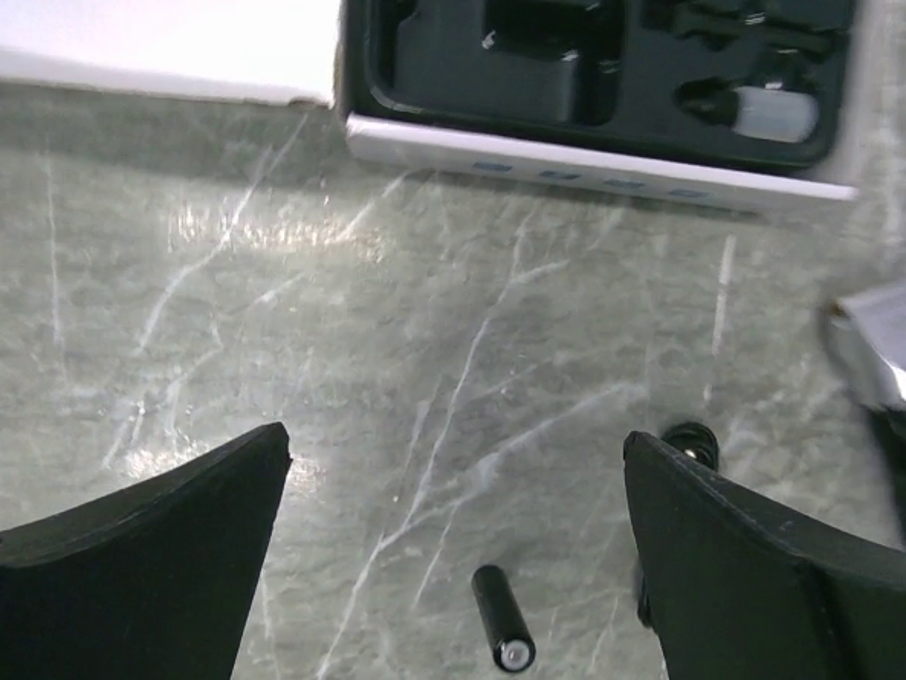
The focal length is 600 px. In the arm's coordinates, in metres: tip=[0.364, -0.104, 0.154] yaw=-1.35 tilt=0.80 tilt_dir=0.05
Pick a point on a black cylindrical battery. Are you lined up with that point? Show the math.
Black cylindrical battery: pixel (508, 634)
Where the gripper would land if lowered vertically: (416, 379)
Offset right in the image ≈ 0.033 m
Offset up in the image ≈ -0.099 m
Image right, in the arm's axes = (cos(yaw), sin(yaw)) = (cos(-1.35), sin(-1.35)) = (0.219, -0.976)
Image up, in the arm's axes = (-sin(yaw), cos(yaw)) = (0.976, 0.219)
Move = offset right * image right + offset up * image up = 0.033 * (0.219, -0.976) + (-0.099) * (0.976, 0.219) = (-0.089, -0.054) m
New position = tip + move = (0.364, -0.104) + (-0.089, -0.054) = (0.275, -0.158) m
Length of the move = sqrt((-0.089)^2 + (-0.054)^2) = 0.104 m
Lined up (within 0.02 m)? 0.104 >= 0.02, so no
